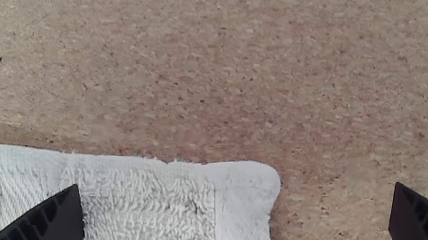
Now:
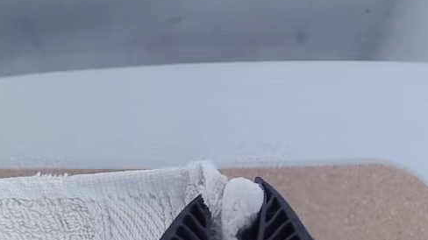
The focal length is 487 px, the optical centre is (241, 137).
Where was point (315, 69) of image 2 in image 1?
out of view
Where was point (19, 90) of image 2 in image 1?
out of view
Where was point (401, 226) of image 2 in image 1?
out of view
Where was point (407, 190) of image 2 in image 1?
out of view
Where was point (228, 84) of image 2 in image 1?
out of view
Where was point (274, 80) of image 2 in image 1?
out of view
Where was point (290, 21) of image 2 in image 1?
out of view
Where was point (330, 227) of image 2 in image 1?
[378, 32]
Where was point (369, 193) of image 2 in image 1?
out of view
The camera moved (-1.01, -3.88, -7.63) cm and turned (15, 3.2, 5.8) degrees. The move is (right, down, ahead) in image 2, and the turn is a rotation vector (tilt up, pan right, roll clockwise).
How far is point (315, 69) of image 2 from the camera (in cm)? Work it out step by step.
In image 1: out of view, so can't triangulate
Depth ≈ 24.5 cm
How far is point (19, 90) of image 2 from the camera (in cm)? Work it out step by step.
In image 1: out of view, so can't triangulate
Depth ≈ 23.8 cm
